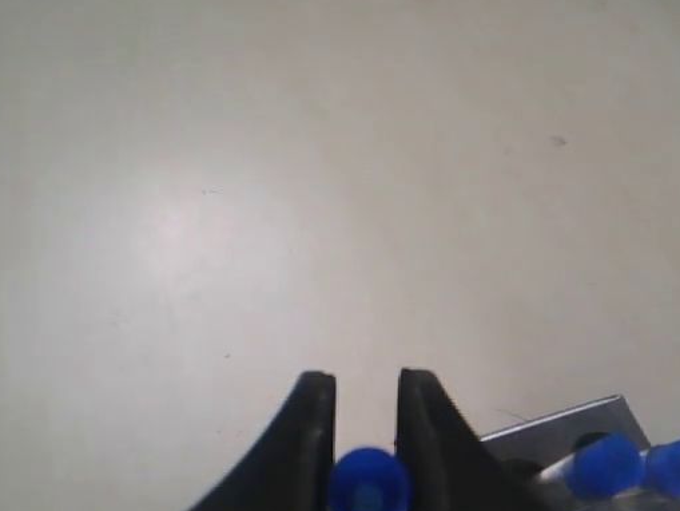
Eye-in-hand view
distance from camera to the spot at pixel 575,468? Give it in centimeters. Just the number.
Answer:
16.2
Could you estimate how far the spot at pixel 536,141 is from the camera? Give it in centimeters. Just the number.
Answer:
39.5
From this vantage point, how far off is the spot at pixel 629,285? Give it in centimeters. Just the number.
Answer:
33.3
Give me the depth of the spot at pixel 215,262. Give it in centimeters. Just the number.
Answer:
32.9
